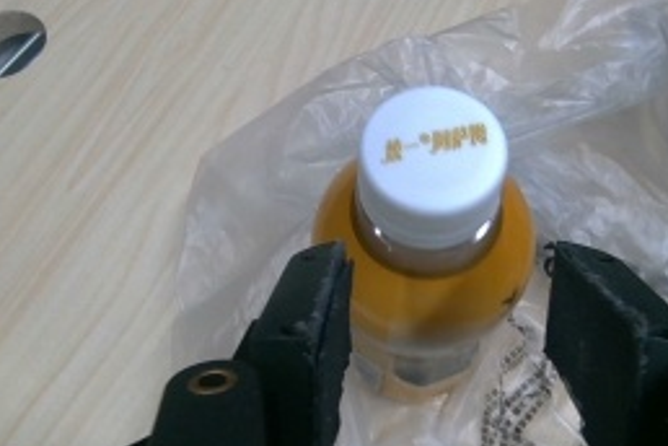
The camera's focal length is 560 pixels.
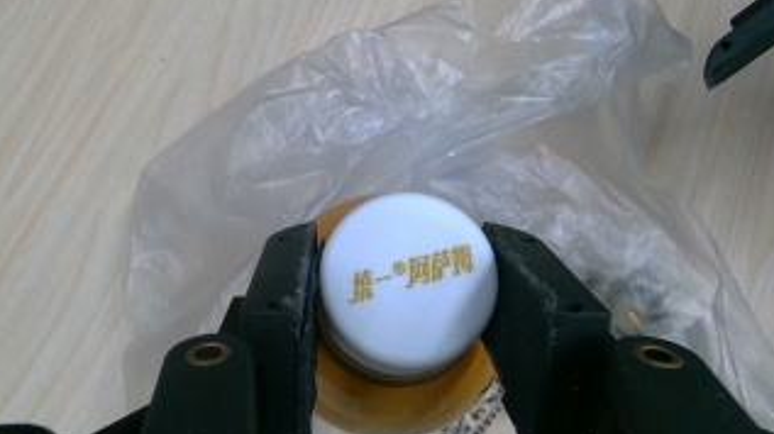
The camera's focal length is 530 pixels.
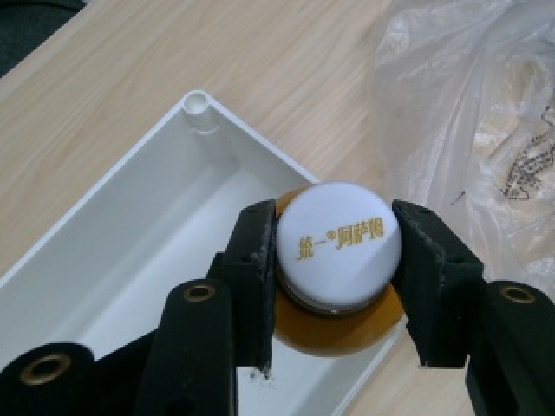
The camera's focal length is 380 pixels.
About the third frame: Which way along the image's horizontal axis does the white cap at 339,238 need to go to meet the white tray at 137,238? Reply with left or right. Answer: left
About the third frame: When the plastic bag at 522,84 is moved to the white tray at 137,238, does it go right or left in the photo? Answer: left
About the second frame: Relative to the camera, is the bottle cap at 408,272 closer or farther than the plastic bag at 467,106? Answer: closer
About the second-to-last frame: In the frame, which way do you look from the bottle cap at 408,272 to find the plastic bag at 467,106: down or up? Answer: up
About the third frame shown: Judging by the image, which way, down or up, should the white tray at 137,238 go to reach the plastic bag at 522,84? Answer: up
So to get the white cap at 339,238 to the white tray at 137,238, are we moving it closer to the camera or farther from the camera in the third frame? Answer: farther
